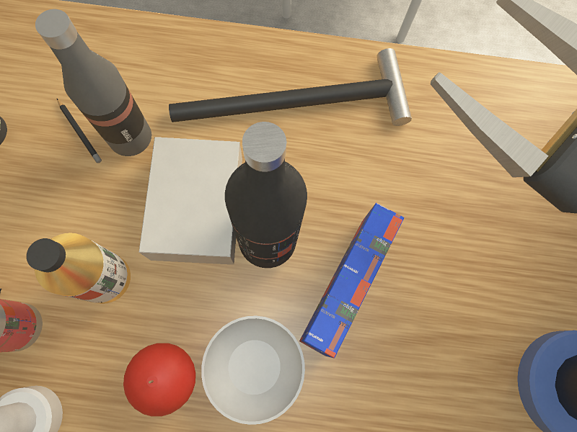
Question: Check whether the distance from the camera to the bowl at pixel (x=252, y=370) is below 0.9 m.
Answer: yes

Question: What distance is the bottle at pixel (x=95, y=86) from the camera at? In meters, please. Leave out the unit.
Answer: 0.472

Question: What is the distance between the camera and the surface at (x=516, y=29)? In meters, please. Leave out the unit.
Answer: 1.500

